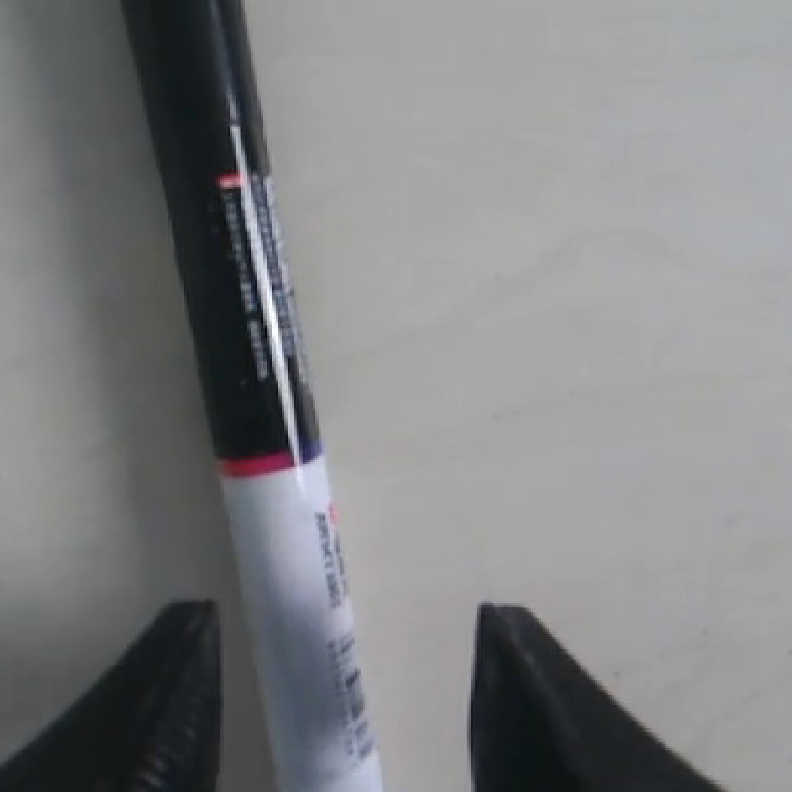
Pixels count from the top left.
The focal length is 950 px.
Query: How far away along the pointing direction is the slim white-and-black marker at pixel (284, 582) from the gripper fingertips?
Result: 1.2 cm more.
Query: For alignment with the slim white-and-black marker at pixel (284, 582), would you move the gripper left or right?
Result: For the slim white-and-black marker at pixel (284, 582), it's left.
